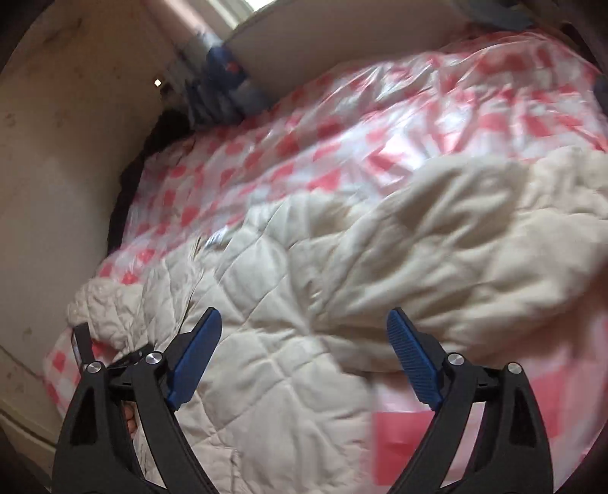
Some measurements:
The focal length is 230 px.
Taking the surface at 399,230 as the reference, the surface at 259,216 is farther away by 198 mm.
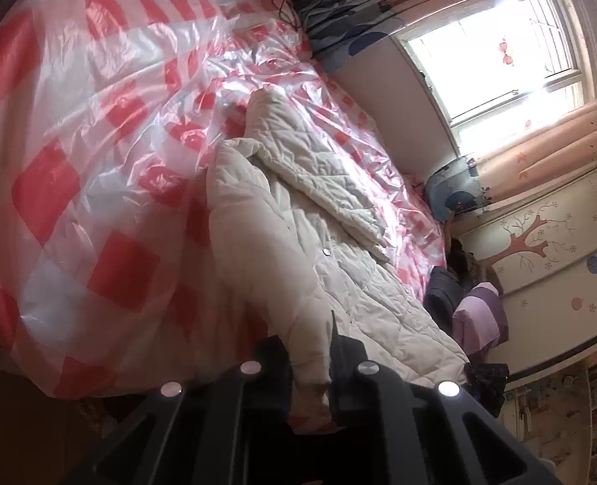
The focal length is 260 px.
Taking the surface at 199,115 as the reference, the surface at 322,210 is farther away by 144 mm.
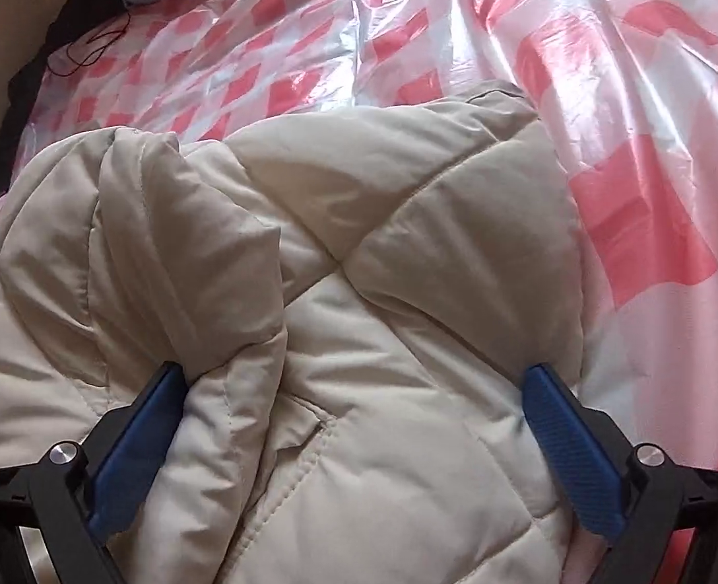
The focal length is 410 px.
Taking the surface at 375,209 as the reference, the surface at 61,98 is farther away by 586 mm.
